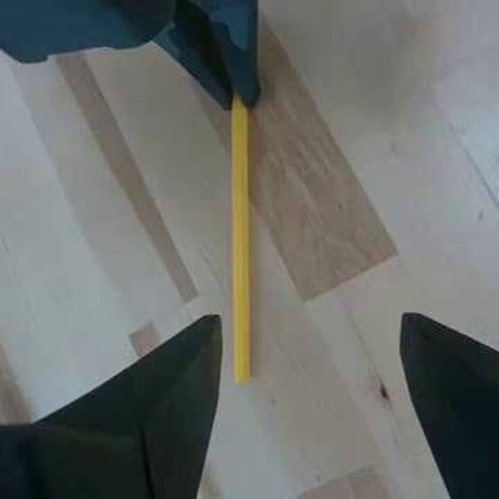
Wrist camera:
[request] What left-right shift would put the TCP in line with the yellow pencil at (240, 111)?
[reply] Something like 2.3 centimetres to the left.
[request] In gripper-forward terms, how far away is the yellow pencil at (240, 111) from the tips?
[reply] The yellow pencil at (240, 111) is 12.0 centimetres ahead.
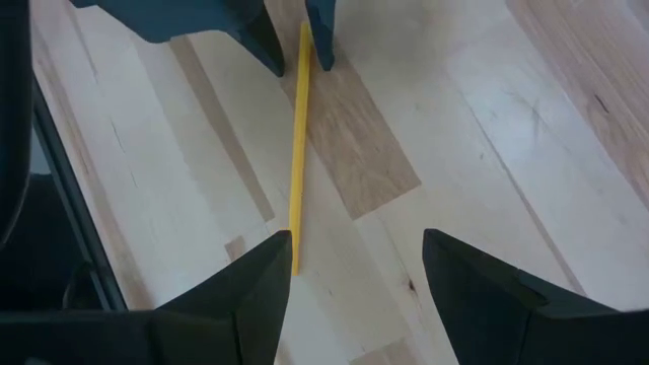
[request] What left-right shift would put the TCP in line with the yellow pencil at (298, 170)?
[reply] Something like 2.8 centimetres to the left.
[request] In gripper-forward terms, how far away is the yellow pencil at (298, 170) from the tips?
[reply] The yellow pencil at (298, 170) is 10.0 centimetres ahead.
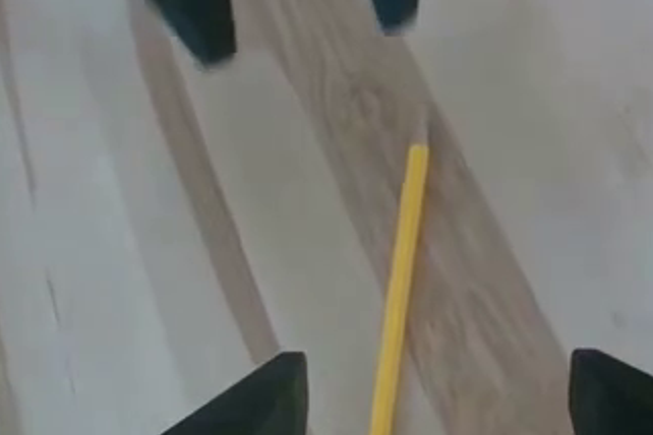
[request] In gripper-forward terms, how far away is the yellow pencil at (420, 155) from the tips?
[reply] The yellow pencil at (420, 155) is 13.5 centimetres ahead.
